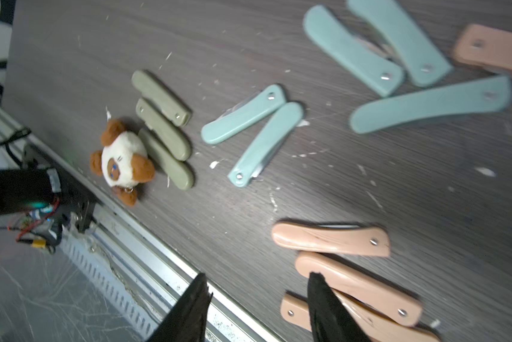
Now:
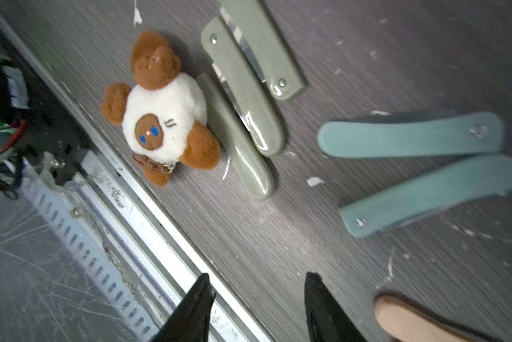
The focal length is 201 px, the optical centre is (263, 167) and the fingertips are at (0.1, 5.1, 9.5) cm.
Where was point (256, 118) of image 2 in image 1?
[170, 141]
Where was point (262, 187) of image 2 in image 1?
[185, 181]
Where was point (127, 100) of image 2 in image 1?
[101, 157]
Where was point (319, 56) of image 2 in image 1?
[193, 94]
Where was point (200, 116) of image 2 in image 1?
[136, 150]
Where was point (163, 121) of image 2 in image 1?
[116, 159]
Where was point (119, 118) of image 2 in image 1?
[99, 169]
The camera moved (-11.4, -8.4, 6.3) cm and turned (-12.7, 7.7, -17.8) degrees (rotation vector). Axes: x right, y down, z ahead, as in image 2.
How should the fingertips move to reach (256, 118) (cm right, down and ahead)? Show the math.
Match in image 1: (170, 141)
Lens distortion: small
With the camera's turn undone = (170, 141) rotated by (12.7, -7.7, 17.8) degrees = (149, 53)
Shift in x = 149 - 256 = -107 px
Pixels from centre = 149 - 263 = -114 px
Depth = (focal length · move right - pixels from centre · move ahead) / shift = (201 · (-11.4) - (-114) · 6.3) / (-107) = (-2291.4 - (-718.2)) / (-107) = -1573.2 / (-107) = 14.7 cm
Right of the camera ≈ -0.6 cm
Down from the camera ≈ -3.3 cm
Offset = (right, down, depth) - fingertips = (-0.6, -3.3, 14.7) - (0.1, 5.1, 9.5) = (-0.7, -8.4, 5.2) cm
If I closed now, would that point be between the fingertips? no
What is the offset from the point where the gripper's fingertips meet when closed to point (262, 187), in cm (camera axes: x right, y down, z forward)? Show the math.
Match in image 1: (185, 181)
Lens distortion: small
With the camera's turn undone = (185, 181) rotated by (12.7, -7.7, 17.8) degrees = (157, 105)
Shift in x = 157 - 262 = -105 px
Pixels from centre = 157 - 263 = -106 px
Depth = (focal length · move right - pixels from centre · move ahead) / shift = (201 · (-11.4) - (-106) · 6.3) / (-105) = (-2291.4 - (-667.8)) / (-105) = -1623.6 / (-105) = 15.5 cm
Right of the camera = (x - centre x) · depth / focal length = (262 - 263) · 15.5 / 201 = -0.1 cm
Down from the camera = (y - centre y) · depth / focal length = (187 - 167) · 15.5 / 201 = 1.5 cm
Offset = (right, down, depth) - fingertips = (-0.1, 1.5, 15.5) - (0.1, 5.1, 9.5) = (-0.2, -3.6, 6.0) cm
If I closed now, would that point be between the fingertips? no
